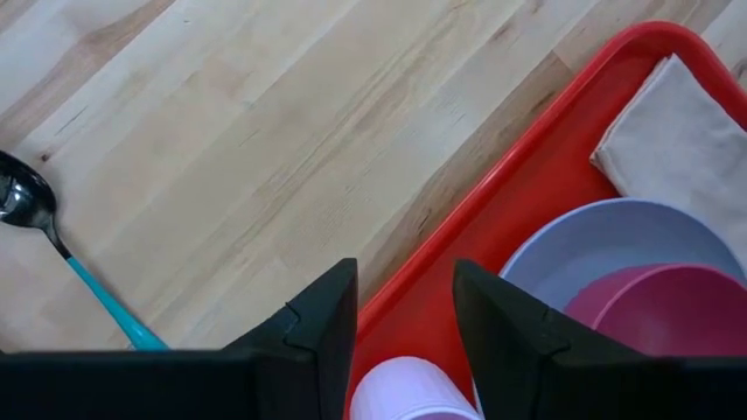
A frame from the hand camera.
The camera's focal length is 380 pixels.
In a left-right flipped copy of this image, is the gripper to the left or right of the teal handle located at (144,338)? Left
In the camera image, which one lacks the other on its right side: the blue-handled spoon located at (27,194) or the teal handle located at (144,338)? The teal handle
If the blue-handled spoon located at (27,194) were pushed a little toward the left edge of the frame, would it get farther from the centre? Yes
